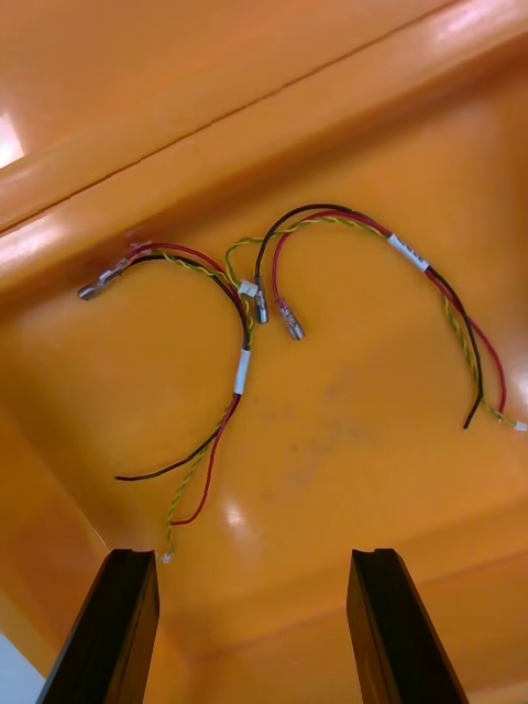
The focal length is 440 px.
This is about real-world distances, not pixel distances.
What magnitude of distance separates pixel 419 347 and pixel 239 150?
0.139 meters

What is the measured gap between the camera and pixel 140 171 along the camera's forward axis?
0.428ft

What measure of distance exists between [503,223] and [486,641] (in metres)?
0.227

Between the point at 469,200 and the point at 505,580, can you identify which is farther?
the point at 505,580

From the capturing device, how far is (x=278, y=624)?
0.942 ft

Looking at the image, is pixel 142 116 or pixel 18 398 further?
pixel 18 398

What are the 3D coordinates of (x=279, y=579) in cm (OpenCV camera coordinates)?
(1.6, 14.4, 27.3)

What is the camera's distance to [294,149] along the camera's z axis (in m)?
0.135

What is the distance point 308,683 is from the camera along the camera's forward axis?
0.260 meters

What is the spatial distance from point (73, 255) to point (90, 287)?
64 mm

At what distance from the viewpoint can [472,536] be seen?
0.866 ft

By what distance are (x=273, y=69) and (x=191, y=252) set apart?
9.0cm

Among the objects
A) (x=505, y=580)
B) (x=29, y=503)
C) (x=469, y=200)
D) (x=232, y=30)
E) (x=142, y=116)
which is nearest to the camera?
(x=142, y=116)

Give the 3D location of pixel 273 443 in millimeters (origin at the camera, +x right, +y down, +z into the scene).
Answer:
(10, 50, 238)

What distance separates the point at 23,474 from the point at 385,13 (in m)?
0.248

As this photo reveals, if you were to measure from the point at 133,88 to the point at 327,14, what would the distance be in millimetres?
92

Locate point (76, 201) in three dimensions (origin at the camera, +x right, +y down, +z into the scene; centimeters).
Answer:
(-5.5, -4.6, 13.3)

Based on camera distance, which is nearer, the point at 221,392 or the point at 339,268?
the point at 339,268

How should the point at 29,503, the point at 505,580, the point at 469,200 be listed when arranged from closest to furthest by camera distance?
the point at 469,200
the point at 29,503
the point at 505,580

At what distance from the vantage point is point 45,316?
0.211 metres

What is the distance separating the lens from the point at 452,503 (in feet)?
0.837

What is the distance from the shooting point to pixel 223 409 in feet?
0.755

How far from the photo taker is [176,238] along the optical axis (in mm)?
199
